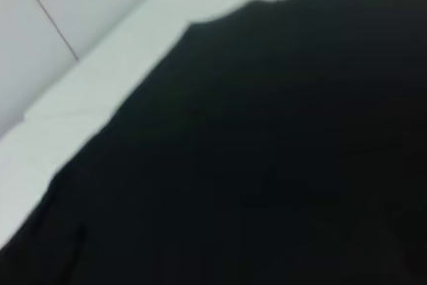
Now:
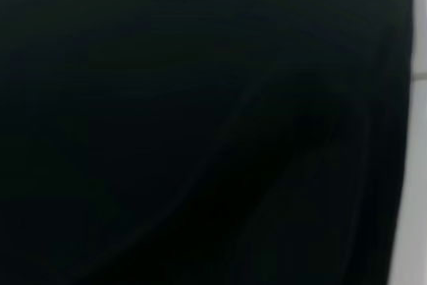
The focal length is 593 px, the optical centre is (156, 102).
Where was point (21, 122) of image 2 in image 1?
[280, 84]
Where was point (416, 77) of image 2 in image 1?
out of view
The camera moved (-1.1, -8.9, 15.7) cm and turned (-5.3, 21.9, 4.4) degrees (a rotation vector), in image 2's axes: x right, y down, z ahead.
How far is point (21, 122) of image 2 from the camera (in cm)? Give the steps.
In image 1: (280, 84)
Lens distortion: small
Without the rotation = (280, 84) rotated by (5.3, -21.9, -4.4) degrees = (47, 28)
Disparity in y = 28 − 122 = -94 px
Pixels from centre = 28 − 102 = -74 px
Depth = (focal length × move down − pixels from centre × move ahead) / disparity = (593 × (-8.9) − (-74) × 15.7) / (-94) = (-5277.7 − (-1161.8)) / (-94) = -4115.9 / (-94) = 43.8 cm
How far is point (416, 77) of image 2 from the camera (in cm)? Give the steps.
In image 1: out of view, so can't triangulate
Depth ≈ 31.9 cm
